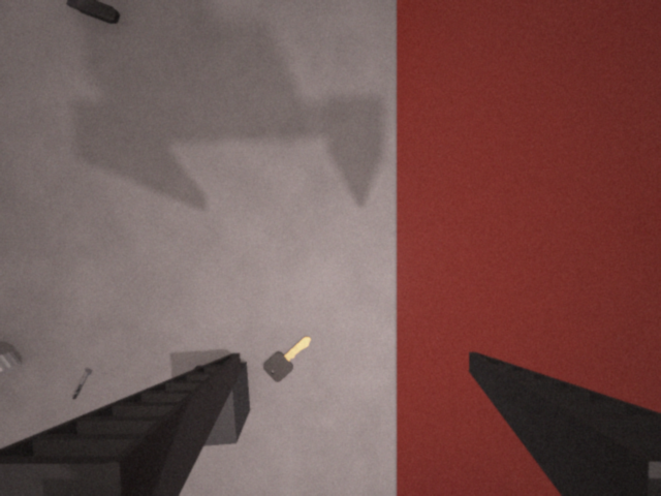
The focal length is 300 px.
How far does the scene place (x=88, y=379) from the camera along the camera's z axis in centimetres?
31.5

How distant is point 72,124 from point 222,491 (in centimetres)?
41.2

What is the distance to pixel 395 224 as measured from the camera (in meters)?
0.32

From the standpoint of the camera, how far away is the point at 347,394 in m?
0.32

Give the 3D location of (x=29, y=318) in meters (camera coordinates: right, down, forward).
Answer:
(-0.310, 0.073, 0.312)

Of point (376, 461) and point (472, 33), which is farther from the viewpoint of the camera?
point (472, 33)

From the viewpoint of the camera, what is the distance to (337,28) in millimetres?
311

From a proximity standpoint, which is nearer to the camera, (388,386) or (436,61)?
(388,386)

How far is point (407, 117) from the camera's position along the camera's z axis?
94.3 cm

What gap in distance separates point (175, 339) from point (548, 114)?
118.4cm

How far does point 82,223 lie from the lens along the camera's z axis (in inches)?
12.20

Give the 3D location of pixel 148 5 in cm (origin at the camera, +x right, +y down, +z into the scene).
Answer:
(-18.3, -24.4, 30.5)

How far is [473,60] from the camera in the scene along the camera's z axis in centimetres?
94.3

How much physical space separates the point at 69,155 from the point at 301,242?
0.25 metres

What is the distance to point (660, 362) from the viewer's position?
0.99 meters

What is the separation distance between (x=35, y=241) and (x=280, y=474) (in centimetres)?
35.2
